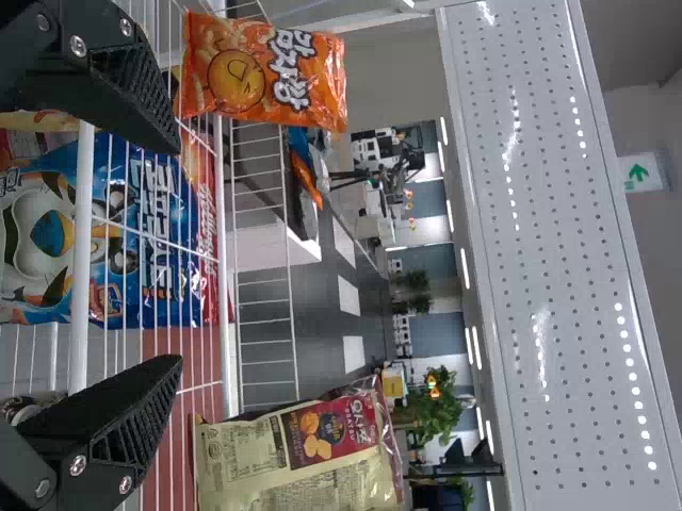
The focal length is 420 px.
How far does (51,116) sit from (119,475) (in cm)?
55.9

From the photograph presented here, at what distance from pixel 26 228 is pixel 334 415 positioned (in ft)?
1.419

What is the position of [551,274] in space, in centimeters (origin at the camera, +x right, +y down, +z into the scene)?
(25.0, 2.6, 50.8)

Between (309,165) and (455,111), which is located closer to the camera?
(455,111)

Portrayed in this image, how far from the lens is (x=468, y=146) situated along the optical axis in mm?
557

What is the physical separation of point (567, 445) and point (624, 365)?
11.1 centimetres

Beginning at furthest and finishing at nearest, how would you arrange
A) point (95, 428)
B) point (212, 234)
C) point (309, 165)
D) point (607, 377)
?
point (309, 165) → point (212, 234) → point (607, 377) → point (95, 428)

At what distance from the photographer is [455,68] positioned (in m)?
0.579

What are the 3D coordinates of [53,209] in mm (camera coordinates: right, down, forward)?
(-357, -54, 509)

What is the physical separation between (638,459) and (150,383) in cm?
52.5

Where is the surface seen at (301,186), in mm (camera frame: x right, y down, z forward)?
(-177, -264, 1674)

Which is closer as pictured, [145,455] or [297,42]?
[145,455]

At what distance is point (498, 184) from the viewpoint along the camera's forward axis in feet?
1.779

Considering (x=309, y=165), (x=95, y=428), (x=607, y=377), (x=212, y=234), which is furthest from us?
(x=309, y=165)

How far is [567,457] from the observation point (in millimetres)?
464

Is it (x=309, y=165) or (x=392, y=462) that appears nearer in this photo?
(x=392, y=462)

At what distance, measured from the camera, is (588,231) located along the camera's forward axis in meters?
0.506

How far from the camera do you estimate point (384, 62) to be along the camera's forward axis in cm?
200.8

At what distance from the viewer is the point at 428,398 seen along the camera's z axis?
7.228 m

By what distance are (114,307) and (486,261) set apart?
0.467 meters

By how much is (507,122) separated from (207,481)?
0.564m

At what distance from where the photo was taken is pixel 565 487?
1.506 ft

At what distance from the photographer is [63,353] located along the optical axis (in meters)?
0.622
